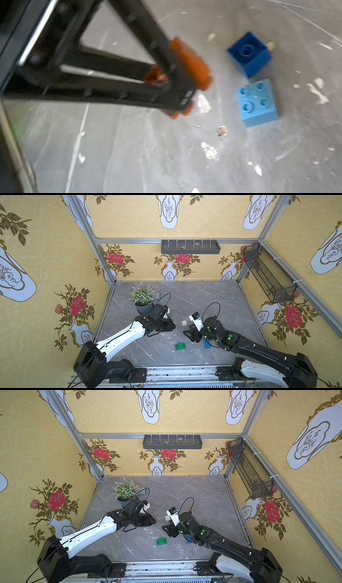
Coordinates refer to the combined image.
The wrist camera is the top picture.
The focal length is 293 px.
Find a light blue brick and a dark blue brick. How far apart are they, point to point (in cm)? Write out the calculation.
Light blue brick: pixel (258, 102), depth ≈ 25.7 cm
Dark blue brick: pixel (250, 54), depth ≈ 28.3 cm
Gap in the image plane ≈ 4.2 cm
Depth gap = 28.3 − 25.7 = 2.6 cm
Total distance = √(gap in the image plane² + depth gap²) = √(4.2² + 2.6²) = 4.9 cm
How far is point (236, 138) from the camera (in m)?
0.273
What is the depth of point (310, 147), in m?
0.247
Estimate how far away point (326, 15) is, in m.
0.300
